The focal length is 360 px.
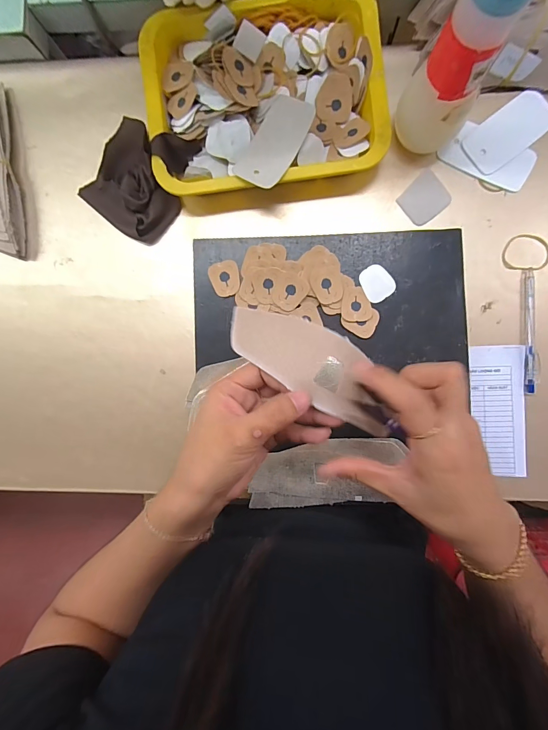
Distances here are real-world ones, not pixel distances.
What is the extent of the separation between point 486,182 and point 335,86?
20.2cm

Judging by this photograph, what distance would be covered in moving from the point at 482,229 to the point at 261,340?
0.319 meters

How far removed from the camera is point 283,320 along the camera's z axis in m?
0.267

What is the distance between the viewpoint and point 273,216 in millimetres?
424

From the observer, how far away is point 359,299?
1.298 feet

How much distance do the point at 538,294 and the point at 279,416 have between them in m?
0.358

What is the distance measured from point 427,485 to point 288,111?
0.389m

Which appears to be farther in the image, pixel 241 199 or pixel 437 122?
pixel 241 199

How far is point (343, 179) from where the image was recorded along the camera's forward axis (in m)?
0.419

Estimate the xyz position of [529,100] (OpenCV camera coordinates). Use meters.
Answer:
(0.286, -0.296, 0.401)

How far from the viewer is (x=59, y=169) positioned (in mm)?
431

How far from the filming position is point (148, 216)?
418 millimetres

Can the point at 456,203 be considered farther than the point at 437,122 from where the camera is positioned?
Yes

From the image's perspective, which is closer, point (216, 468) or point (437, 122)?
point (216, 468)

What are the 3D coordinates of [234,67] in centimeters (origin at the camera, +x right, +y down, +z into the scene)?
(-4.2, -31.7, 38.0)

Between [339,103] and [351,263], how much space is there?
180mm

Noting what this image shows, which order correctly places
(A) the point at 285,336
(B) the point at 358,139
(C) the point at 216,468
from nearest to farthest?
(C) the point at 216,468
(A) the point at 285,336
(B) the point at 358,139

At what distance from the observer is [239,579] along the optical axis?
0.229 meters

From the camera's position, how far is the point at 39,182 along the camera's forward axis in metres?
0.434

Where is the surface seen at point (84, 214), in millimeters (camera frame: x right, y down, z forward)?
(-227, -181, 429)

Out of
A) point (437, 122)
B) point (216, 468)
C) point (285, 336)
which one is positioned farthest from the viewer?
point (437, 122)

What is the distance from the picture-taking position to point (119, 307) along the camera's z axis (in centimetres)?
43.5

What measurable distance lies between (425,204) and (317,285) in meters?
0.162
